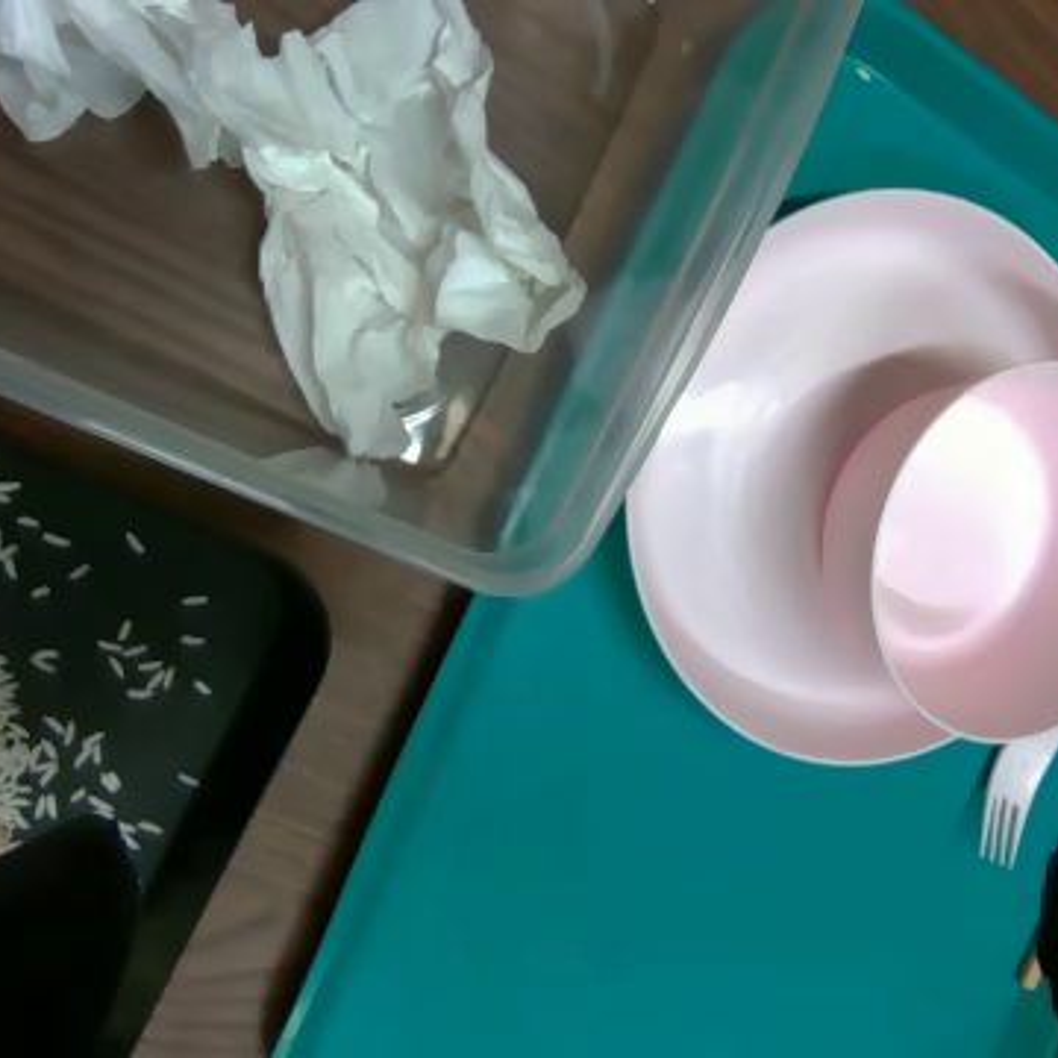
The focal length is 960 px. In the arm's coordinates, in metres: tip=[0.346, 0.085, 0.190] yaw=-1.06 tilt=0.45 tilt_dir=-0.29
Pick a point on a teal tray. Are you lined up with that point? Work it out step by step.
Teal tray: pixel (636, 891)
Going straight down, the gripper lands at: (366, 547)
Offset right in the image ≈ 0.088 m
Offset up in the image ≈ -0.124 m
Image right, in the arm's axes = (cos(yaw), sin(yaw)) = (cos(-1.06), sin(-1.06)) = (0.489, -0.872)
Image up, in the arm's axes = (-sin(yaw), cos(yaw)) = (0.872, 0.489)
Move = offset right × image right + offset up × image up = 0.088 × (0.489, -0.872) + (-0.124) × (0.872, 0.489) = (-0.065, -0.137) m
Target = tip + move = (0.346, 0.085) + (-0.065, -0.137) = (0.281, -0.052) m
Distance to move = √((-0.065)² + (-0.137)²) = 0.152 m
Lined up (within 0.02 m)? 0.152 ≥ 0.02, so no
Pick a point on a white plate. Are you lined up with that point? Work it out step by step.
White plate: pixel (903, 295)
Going straight down, the gripper lands at: (366, 547)
Offset right in the image ≈ 0.175 m
Offset up in the image ≈ 0.079 m
Image right, in the arm's axes = (cos(yaw), sin(yaw)) = (cos(-1.06), sin(-1.06)) = (0.489, -0.872)
Image up, in the arm's axes = (-sin(yaw), cos(yaw)) = (0.872, 0.489)
Move = offset right × image right + offset up × image up = 0.175 × (0.489, -0.872) + 0.079 × (0.872, 0.489) = (0.154, -0.114) m
Target = tip + move = (0.346, 0.085) + (0.154, -0.114) = (0.500, -0.029) m
Distance to move = √(0.154² + (-0.114)²) = 0.192 m
Lined up (within 0.02 m)? 0.192 ≥ 0.02, so no
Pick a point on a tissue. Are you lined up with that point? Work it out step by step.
Tissue: pixel (415, 254)
Going straight down, the gripper lands at: (366, 547)
Offset right in the image ≈ 0.013 m
Offset up in the image ≈ 0.083 m
Image right, in the arm's axes = (cos(yaw), sin(yaw)) = (cos(-1.06), sin(-1.06)) = (0.489, -0.872)
Image up, in the arm's axes = (-sin(yaw), cos(yaw)) = (0.872, 0.489)
Move = offset right × image right + offset up × image up = 0.013 × (0.489, -0.872) + 0.083 × (0.872, 0.489) = (0.079, 0.029) m
Target = tip + move = (0.346, 0.085) + (0.079, 0.029) = (0.425, 0.114) m
Distance to move = √(0.079² + 0.029²) = 0.084 m
Lined up (within 0.02 m)? 0.084 ≥ 0.02, so no
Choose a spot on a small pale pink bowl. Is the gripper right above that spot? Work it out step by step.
Small pale pink bowl: pixel (1015, 553)
Going straight down, the gripper lands at: (366, 547)
Offset right in the image ≈ 0.229 m
Offset up in the image ≈ -0.010 m
Image right, in the arm's axes = (cos(yaw), sin(yaw)) = (cos(-1.06), sin(-1.06)) = (0.489, -0.872)
Image up, in the arm's axes = (-sin(yaw), cos(yaw)) = (0.872, 0.489)
Move = offset right × image right + offset up × image up = 0.229 × (0.489, -0.872) + (-0.010) × (0.872, 0.489) = (0.103, -0.205) m
Target = tip + move = (0.346, 0.085) + (0.103, -0.205) = (0.449, -0.120) m
Distance to move = √(0.103² + (-0.205)²) = 0.229 m
Lined up (within 0.02 m)? 0.229 ≥ 0.02, so no
